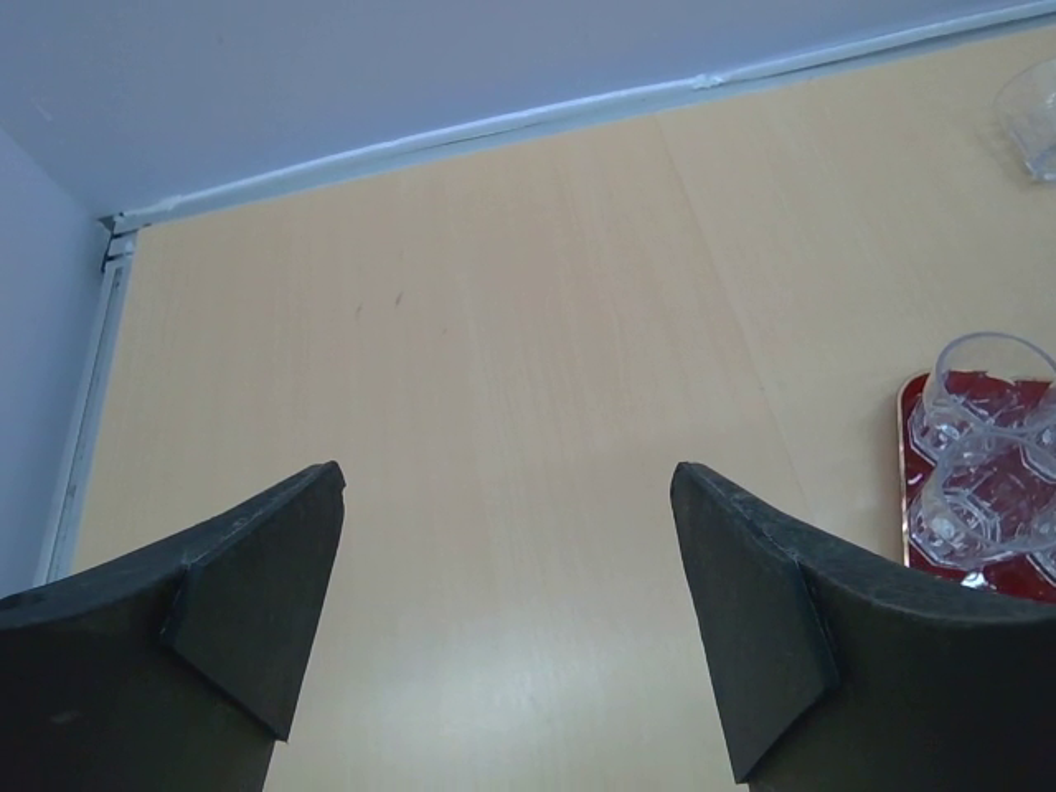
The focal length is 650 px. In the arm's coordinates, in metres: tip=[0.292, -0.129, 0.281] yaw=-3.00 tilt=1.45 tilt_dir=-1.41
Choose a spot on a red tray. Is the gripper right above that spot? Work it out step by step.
Red tray: at (1013, 576)
Spot straight below the gripper: (582, 674)
Error right in the picture: about 0.241 m
Error up in the picture: about 0.040 m
Picture right, in the arm's axes = (cos(yaw), sin(yaw)) = (cos(-3.00), sin(-3.00)) = (-0.990, -0.141)
Picture up, in the arm's axes = (-sin(yaw), cos(yaw)) = (0.141, -0.990)
Move = error right * picture right + error up * picture up = 0.241 * (-0.990, -0.141) + 0.040 * (0.141, -0.990) = (-0.233, -0.074) m
Goal = tip + move = (0.292, -0.129) + (-0.233, -0.074) = (0.059, -0.203) m
Distance to move = sqrt((-0.233)^2 + (-0.074)^2) = 0.244 m
Lined up (within 0.02 m)? 0.244 >= 0.02, so no
